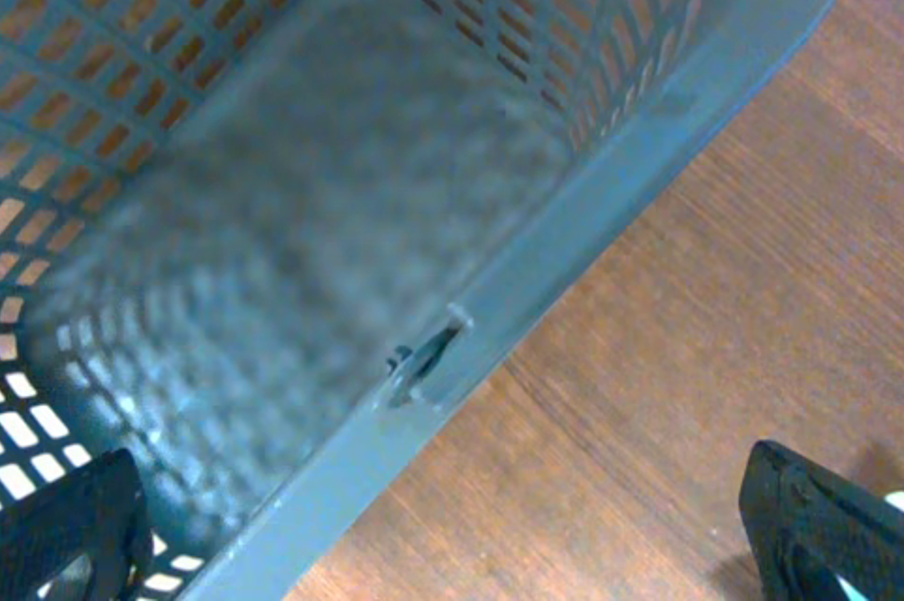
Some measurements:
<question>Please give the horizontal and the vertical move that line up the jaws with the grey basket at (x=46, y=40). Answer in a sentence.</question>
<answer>Go 7.6 inches to the left and 1.6 inches up.</answer>
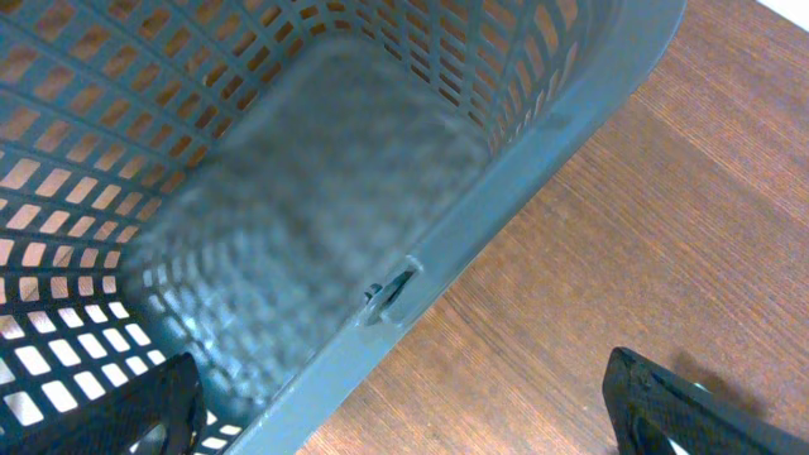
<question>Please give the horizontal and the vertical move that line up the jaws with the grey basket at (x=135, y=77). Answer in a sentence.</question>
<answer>Go 8.1 inches to the left and 1.6 inches up.</answer>
